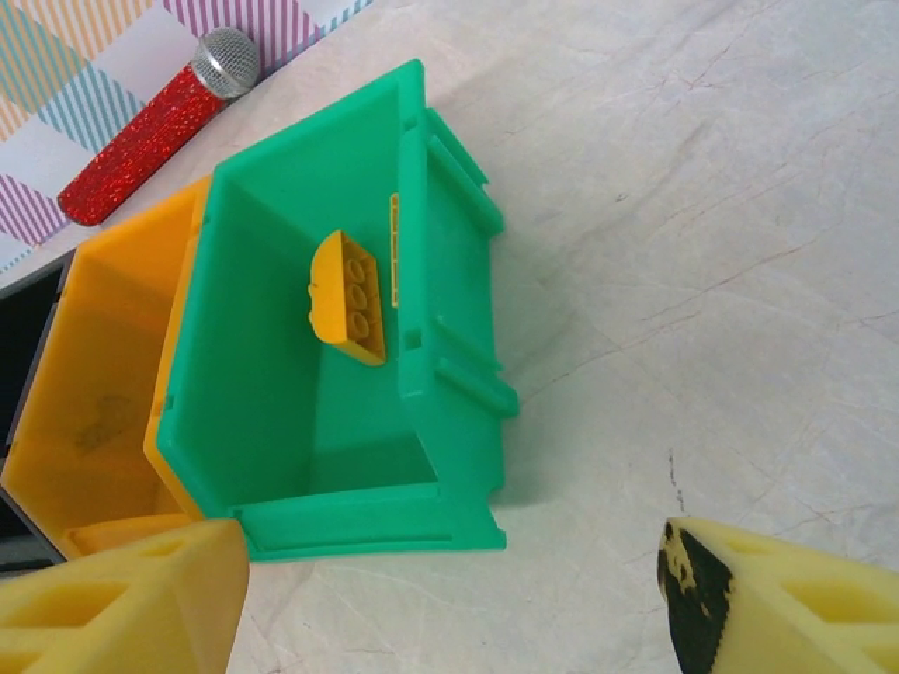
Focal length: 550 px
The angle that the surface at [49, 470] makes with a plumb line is 1 deg.
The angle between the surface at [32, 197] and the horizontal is 89 deg.
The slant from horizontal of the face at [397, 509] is 47 deg.
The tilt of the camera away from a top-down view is 38 deg.
